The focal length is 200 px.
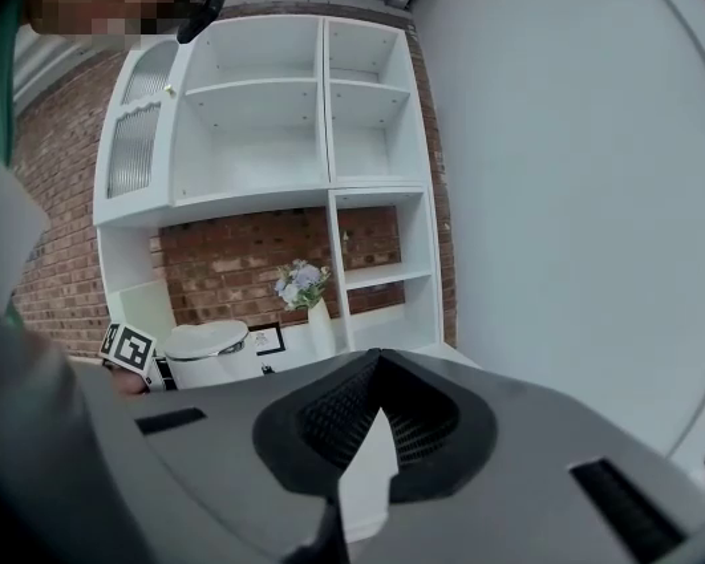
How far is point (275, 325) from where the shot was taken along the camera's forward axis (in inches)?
28.56

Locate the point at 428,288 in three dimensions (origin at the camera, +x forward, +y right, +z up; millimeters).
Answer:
(606, 238, -24)

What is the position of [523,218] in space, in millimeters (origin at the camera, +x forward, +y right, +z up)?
(511, 579, 205)

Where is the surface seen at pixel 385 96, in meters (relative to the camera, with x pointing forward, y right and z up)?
(0.463, 0.087, 0.577)

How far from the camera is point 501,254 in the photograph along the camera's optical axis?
640mm

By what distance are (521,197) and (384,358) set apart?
751 millimetres

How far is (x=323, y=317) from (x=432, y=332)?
14.16 inches

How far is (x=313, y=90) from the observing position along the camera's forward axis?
430 millimetres

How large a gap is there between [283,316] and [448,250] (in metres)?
0.815

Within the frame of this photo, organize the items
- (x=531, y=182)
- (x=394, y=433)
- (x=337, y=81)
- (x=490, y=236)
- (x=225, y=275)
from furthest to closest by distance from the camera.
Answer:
(x=225, y=275) → (x=490, y=236) → (x=531, y=182) → (x=337, y=81) → (x=394, y=433)

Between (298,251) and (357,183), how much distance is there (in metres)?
0.406

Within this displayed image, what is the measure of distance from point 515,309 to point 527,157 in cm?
55.8

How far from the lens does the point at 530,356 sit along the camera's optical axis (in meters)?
0.574

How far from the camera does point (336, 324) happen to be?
765 mm

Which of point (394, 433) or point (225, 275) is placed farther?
point (225, 275)

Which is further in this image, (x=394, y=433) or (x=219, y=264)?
(x=219, y=264)

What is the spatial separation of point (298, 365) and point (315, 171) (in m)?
0.674

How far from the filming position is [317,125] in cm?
44.1

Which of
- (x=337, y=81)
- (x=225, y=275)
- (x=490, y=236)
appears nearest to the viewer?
(x=337, y=81)

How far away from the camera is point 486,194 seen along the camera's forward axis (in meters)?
0.635

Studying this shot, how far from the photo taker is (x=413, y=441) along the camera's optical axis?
0.080m

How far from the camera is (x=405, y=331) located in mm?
738
